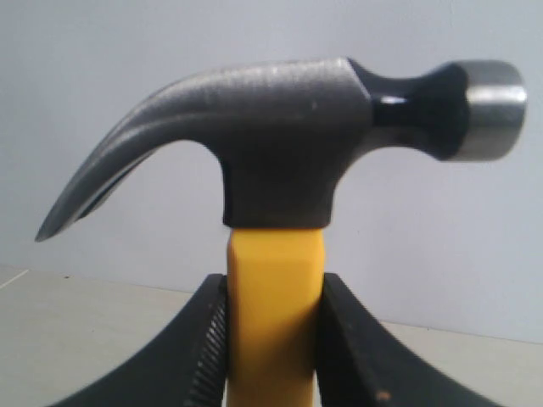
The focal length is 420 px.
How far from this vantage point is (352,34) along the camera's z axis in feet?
1.27

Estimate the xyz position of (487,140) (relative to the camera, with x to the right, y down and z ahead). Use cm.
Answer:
(4.3, -0.9, 8.3)

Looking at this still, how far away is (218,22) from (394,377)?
0.43 metres

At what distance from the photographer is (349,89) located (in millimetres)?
86

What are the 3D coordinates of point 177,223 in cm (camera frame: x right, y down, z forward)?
(-13.9, 5.5, 62.7)

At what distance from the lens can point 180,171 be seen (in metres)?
0.58

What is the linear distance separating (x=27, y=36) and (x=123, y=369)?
0.64 meters

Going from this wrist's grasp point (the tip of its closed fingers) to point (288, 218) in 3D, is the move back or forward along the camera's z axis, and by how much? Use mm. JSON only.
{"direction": "back", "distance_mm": 25}

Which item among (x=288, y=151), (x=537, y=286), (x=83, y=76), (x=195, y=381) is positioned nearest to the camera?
(x=195, y=381)

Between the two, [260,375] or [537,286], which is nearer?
[260,375]

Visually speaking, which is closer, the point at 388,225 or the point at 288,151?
the point at 288,151

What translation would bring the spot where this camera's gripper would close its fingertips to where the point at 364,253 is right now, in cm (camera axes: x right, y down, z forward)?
(10.9, 4.5, 37.1)

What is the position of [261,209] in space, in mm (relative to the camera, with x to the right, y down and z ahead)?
(-2, 5, 94)

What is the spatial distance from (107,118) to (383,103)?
56.3 cm

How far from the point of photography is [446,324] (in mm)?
487

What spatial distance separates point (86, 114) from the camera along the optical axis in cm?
60.0

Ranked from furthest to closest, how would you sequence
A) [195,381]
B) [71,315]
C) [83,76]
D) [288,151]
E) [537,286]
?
1. [71,315]
2. [83,76]
3. [537,286]
4. [288,151]
5. [195,381]

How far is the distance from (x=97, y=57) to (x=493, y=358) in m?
0.58

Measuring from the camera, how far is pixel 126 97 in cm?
55.0

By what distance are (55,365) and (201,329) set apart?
653 millimetres

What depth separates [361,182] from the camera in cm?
44.9

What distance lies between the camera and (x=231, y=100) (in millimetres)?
86

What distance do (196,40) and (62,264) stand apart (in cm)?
59.5

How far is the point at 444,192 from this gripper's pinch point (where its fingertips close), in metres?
0.34

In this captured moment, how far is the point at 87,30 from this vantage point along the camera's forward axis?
0.53 metres

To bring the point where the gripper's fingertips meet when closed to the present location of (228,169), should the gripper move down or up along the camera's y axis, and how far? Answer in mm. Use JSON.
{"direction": "up", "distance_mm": 38}

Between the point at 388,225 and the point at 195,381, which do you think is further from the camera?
the point at 388,225
